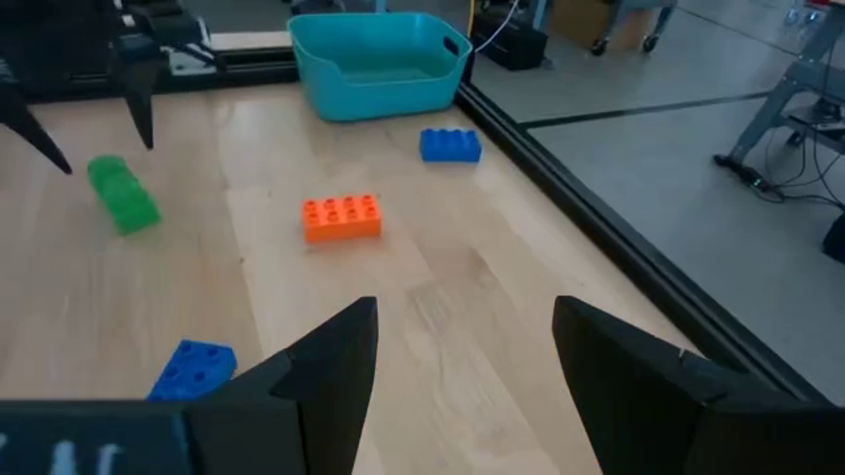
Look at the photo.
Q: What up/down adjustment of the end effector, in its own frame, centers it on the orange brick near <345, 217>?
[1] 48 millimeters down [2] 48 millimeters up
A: 1
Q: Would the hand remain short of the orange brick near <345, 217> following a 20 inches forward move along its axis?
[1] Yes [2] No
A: 2
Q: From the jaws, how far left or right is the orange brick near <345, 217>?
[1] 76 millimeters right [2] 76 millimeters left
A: 2
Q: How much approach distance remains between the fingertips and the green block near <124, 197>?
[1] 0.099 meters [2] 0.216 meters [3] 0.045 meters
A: 2
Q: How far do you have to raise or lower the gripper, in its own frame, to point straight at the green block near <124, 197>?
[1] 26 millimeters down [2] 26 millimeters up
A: 1
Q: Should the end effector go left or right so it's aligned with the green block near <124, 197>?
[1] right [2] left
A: 2
